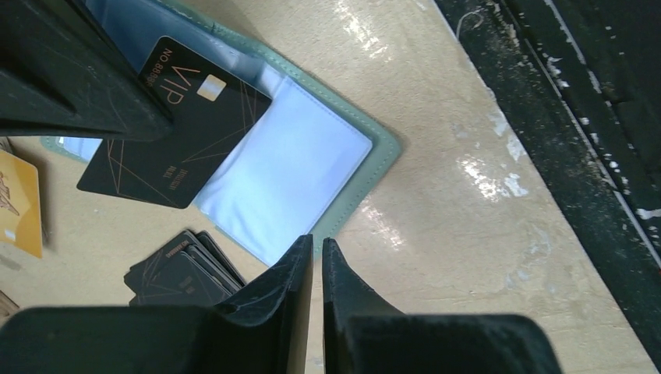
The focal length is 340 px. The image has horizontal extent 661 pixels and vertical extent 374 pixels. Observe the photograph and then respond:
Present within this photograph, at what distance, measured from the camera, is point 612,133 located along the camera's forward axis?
13.2 centimetres

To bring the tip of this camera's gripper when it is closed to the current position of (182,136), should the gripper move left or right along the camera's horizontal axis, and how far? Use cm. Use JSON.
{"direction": "left", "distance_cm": 6.3}

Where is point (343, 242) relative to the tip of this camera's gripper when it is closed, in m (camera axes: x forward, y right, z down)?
(0.042, 0.012, 0.006)

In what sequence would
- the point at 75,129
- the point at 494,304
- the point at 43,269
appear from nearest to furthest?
the point at 75,129 → the point at 494,304 → the point at 43,269

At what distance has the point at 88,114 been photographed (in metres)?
0.12

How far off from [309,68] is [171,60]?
0.06m

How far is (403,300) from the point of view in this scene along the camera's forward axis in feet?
0.65

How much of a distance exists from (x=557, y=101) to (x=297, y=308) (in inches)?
5.14

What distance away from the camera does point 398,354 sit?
3.0 cm

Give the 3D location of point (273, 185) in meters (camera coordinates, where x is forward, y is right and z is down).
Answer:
(0.175, -0.032, -0.003)

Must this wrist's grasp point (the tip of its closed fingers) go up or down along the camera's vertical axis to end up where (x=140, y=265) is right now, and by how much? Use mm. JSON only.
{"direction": "down", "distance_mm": 29}

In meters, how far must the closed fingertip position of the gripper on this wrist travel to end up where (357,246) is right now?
0.05

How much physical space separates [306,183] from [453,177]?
0.235 ft

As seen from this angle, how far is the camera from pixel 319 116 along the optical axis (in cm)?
15.4

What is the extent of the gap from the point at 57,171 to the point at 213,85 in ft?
0.51

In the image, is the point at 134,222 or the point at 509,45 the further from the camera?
the point at 134,222

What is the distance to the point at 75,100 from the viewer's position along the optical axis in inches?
4.54

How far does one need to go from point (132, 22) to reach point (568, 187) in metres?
0.20

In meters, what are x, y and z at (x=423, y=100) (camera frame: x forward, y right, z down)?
(0.147, 0.039, -0.039)

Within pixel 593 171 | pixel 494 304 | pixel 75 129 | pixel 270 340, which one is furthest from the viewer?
pixel 494 304

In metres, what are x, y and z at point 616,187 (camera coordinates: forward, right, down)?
(0.142, 0.121, -0.001)

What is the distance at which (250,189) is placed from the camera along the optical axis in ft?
0.59

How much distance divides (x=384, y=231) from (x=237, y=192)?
8.3 cm

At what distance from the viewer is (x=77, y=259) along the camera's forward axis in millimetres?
255

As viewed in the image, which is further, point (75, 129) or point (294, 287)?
point (75, 129)

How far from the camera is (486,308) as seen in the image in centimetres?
18.7
